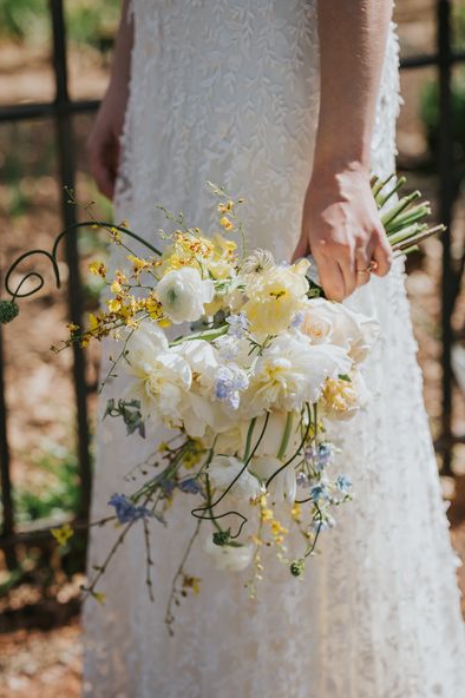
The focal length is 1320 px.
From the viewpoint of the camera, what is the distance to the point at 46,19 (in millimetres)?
8347

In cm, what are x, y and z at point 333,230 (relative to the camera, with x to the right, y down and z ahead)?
(15, -18, 200)

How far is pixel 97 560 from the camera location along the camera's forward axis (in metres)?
2.65

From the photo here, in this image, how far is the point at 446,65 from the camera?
355 cm

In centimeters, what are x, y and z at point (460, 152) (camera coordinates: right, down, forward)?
(104, -90, 601)

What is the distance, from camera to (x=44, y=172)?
603 cm

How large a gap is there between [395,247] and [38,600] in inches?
68.7

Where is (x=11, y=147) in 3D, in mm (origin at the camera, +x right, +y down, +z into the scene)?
(-1049, -954, 6252)

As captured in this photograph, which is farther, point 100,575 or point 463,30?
point 463,30

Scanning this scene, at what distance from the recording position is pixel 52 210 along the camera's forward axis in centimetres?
561

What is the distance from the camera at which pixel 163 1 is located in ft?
7.23

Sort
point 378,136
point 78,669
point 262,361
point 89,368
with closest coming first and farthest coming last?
point 262,361, point 378,136, point 78,669, point 89,368

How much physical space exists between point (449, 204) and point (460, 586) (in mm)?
1048

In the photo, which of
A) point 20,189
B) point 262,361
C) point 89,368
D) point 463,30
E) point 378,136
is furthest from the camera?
point 463,30

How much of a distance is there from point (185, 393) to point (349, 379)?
0.25 m

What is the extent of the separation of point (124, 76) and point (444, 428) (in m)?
1.66

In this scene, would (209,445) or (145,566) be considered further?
(145,566)

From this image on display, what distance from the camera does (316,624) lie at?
235cm

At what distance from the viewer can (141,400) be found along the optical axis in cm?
183

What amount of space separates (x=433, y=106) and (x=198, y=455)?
4.33m

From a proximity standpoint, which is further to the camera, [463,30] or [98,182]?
[463,30]

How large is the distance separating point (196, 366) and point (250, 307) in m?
0.11

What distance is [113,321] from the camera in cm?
187
